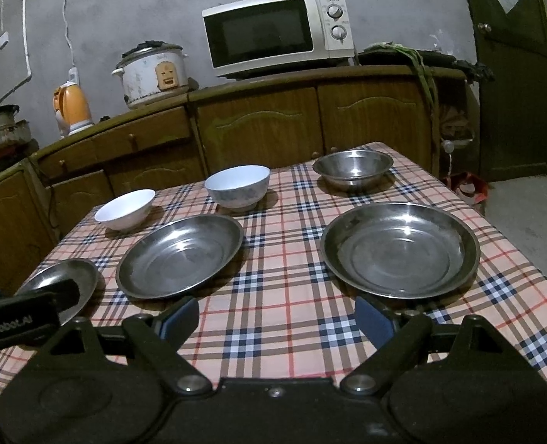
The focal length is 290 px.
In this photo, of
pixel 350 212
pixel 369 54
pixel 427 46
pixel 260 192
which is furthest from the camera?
pixel 427 46

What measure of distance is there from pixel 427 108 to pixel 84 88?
1.463 m

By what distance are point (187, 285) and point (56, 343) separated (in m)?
0.288

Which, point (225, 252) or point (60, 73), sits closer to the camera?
point (225, 252)

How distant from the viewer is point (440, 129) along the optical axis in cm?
83.1

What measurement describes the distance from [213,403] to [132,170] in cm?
91.7

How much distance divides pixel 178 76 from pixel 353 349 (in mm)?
984

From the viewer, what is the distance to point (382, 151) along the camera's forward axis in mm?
667

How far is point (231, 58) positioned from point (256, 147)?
0.282 metres

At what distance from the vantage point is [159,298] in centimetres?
31.2

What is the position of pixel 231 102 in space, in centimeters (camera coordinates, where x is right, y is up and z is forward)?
(-11.5, 32.6, 73.3)

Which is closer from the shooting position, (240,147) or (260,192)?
(260,192)

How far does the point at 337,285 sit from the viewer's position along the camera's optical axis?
301mm

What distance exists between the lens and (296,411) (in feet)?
0.152

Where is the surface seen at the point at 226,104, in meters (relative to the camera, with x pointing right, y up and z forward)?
(-0.127, 0.320, 0.736)

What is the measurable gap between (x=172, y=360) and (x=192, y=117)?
2.603 ft

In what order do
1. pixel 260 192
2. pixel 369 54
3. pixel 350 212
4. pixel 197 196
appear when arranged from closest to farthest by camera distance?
pixel 350 212 → pixel 260 192 → pixel 197 196 → pixel 369 54

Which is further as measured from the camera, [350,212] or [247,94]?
[247,94]

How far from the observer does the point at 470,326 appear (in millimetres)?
70

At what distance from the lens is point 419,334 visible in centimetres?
7.3

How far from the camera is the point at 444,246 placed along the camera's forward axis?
12.35 inches

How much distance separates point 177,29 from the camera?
98.7 cm

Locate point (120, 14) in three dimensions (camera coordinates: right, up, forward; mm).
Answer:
(-701, 961, 925)
